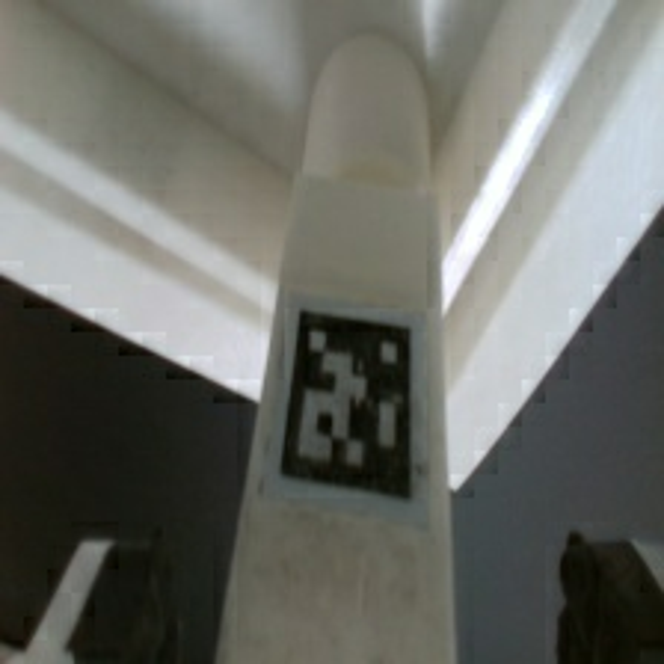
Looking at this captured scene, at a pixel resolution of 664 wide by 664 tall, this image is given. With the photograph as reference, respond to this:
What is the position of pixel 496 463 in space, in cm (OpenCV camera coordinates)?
(6.8, 3.3, 20.1)

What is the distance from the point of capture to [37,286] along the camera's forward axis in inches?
4.97

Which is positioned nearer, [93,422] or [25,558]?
[93,422]

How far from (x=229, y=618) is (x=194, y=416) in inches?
5.69

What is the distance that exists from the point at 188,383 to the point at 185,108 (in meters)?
0.082

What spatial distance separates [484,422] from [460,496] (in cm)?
8.2

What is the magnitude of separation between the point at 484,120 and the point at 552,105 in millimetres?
17

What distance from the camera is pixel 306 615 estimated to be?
0.063 metres

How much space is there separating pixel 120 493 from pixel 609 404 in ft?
0.731

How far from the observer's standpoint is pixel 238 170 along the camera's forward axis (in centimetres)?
12.7

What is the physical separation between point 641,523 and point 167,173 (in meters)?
0.218

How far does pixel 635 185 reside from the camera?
99 millimetres

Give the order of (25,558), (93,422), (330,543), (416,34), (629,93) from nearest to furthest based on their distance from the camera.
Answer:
(330,543) → (629,93) → (416,34) → (93,422) → (25,558)

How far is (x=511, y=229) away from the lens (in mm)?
108

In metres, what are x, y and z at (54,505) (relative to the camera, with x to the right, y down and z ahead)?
(-0.149, 0.053, 0.248)

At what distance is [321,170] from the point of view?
0.345ft

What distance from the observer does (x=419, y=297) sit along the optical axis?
0.083m

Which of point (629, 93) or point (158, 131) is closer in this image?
point (629, 93)

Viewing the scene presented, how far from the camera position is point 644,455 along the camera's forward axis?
19.2 centimetres

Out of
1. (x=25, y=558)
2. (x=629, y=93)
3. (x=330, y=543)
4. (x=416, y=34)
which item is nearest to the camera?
(x=330, y=543)

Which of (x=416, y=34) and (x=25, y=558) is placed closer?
(x=416, y=34)

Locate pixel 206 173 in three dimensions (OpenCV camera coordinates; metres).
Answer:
(-0.034, -0.023, 0.123)

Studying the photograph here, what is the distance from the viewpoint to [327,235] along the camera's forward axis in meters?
0.089
